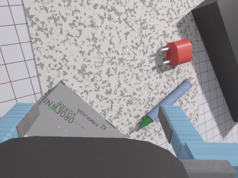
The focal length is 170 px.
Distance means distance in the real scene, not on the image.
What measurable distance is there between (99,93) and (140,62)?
0.253 ft

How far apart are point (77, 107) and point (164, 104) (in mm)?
134

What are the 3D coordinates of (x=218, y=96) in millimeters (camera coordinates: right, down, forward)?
(196, 14, 338)

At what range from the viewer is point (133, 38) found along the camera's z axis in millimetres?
233

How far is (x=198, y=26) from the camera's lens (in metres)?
0.284

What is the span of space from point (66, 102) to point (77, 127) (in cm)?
3.5

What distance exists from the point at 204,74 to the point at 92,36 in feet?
0.724

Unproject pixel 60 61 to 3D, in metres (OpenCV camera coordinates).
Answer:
(-0.070, -0.033, 0.193)

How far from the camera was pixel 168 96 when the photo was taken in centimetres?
27.0

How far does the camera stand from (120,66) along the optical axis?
22.9cm

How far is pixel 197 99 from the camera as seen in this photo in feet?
1.012

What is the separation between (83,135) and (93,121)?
0.070 feet

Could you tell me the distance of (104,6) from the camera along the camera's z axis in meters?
0.208

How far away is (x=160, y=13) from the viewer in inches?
9.81

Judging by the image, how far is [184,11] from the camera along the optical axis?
0.270 meters

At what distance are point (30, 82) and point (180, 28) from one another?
0.779ft

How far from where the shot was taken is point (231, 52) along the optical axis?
271 millimetres

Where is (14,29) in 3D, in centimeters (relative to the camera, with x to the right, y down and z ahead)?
(-11.1, -6.4, 16.9)
